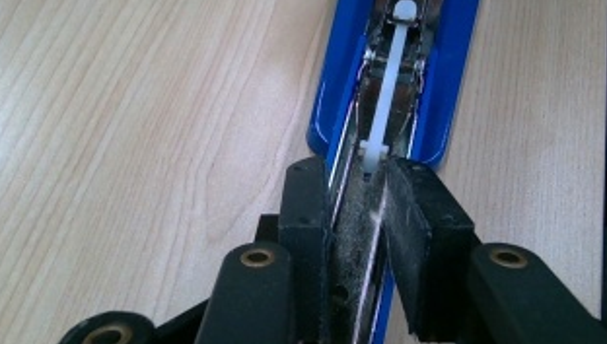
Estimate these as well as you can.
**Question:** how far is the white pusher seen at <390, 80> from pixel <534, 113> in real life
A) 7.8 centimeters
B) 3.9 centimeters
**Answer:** A

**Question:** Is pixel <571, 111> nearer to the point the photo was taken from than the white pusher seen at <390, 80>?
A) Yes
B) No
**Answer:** B

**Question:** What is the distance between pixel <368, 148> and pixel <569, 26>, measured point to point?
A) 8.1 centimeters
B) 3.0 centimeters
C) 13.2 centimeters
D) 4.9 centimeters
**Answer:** C

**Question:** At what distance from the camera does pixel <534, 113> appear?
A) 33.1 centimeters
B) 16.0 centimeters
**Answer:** B

